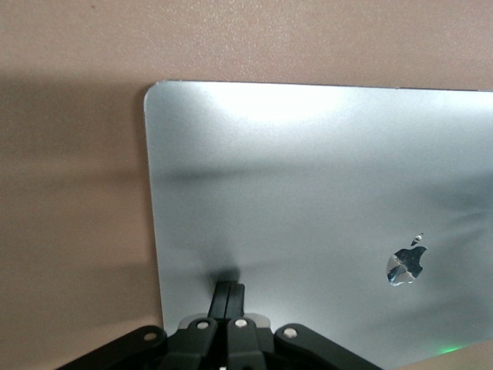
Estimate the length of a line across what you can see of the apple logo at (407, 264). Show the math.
Actual size ≈ 3.3 cm
Opposite edges: (388, 279), (426, 250)
Apparent size = √((426 - 388)² + (279 - 250)²) = 48 px
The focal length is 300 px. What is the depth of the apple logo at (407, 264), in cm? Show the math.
Distance from the camera = focal length · actual size / apparent size = 300 · 3.3 / 48 = 20.6 cm
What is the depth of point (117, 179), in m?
0.134
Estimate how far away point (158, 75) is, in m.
0.124
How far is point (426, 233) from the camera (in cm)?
19.7
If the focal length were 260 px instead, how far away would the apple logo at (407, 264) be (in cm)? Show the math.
Distance from the camera = focal length · actual size / apparent size = 260 · 3.3 / 48 = 17.9 cm
